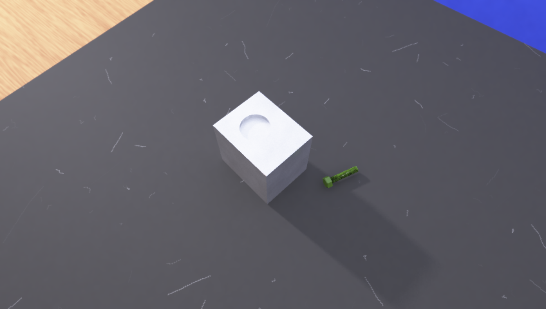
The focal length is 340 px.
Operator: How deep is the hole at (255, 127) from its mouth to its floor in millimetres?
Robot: 4
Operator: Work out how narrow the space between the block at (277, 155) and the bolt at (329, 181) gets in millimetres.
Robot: 18
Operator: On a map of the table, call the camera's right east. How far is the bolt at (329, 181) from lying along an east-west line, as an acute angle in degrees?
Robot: 25
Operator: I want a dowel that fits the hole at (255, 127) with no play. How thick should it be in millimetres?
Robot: 25
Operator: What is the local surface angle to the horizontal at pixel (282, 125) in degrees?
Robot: 0
